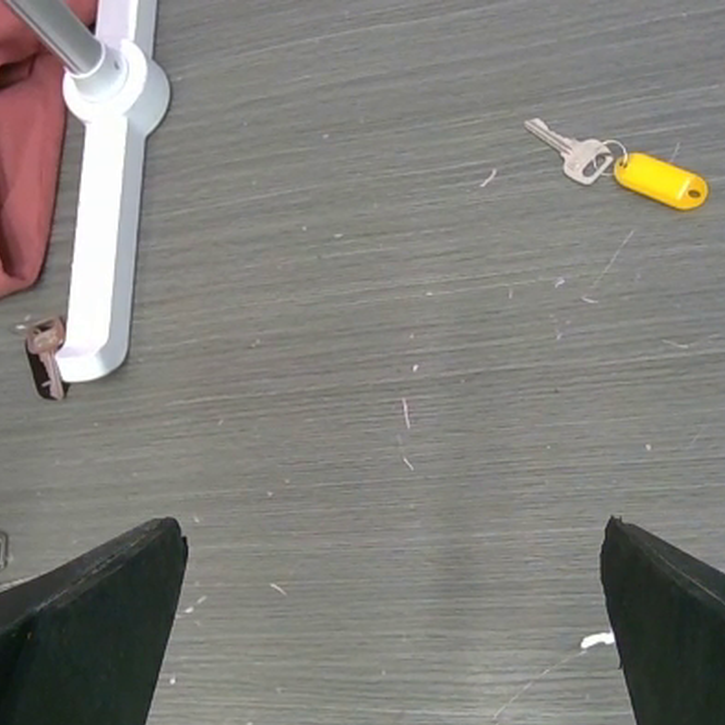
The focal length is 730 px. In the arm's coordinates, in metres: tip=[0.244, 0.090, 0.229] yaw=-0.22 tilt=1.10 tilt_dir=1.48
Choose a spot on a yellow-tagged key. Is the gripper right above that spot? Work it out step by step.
Yellow-tagged key: at (641, 174)
Where the gripper would land: (499, 577)
Error right in the picture: about 0.080 m
Error up in the picture: about 0.202 m
Picture right, in the arm's axes = (cos(yaw), sin(yaw)) = (cos(-0.22), sin(-0.22)) = (0.976, -0.218)
Picture up, in the arm's axes = (-sin(yaw), cos(yaw)) = (0.218, 0.976)
Move = error right * picture right + error up * picture up = 0.080 * (0.976, -0.218) + 0.202 * (0.218, 0.976) = (0.122, 0.180) m
Goal = tip + move = (0.244, 0.090) + (0.122, 0.180) = (0.366, 0.270) m
Distance to move = sqrt(0.122^2 + 0.180^2) = 0.217 m
Lined up (within 0.02 m)? 0.217 >= 0.02, so no
